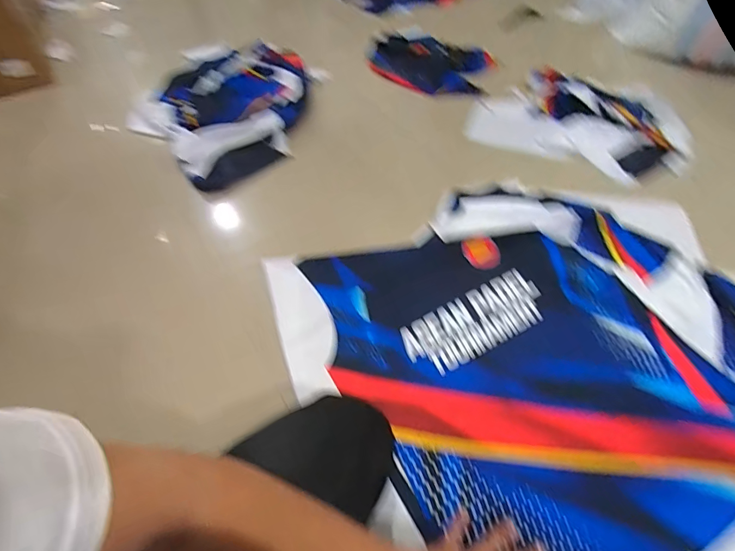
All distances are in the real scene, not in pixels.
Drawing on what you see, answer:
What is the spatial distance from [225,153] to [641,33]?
1405 millimetres

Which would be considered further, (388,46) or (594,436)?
(388,46)

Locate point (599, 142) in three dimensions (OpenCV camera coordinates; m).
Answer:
(0.586, -0.335, 1.063)

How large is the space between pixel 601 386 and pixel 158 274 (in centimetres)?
99.7

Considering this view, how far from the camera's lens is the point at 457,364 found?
710mm

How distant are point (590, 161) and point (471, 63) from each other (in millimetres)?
585

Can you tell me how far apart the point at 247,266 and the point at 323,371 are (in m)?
0.51

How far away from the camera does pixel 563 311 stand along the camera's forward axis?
759 millimetres

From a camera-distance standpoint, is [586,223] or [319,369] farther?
[586,223]

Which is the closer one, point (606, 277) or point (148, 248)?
point (606, 277)

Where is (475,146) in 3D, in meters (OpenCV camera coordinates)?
(0.311, -0.371, 1.210)

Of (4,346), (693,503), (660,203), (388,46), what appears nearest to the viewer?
(693,503)

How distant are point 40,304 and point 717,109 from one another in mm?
1988

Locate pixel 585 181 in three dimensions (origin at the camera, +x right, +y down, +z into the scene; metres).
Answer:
(0.565, -0.245, 1.091)

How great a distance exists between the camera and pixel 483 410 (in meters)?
0.67

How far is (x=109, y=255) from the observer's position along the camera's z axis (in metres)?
1.00

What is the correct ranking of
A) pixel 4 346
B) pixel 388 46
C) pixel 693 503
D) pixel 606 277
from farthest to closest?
pixel 388 46, pixel 4 346, pixel 606 277, pixel 693 503

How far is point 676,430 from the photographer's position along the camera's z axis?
2.051ft

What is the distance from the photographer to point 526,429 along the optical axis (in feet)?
2.15

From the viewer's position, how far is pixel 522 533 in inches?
21.41

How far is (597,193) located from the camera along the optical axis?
107.3cm

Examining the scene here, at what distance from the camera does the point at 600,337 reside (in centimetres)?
72.0

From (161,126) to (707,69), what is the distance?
165.3cm
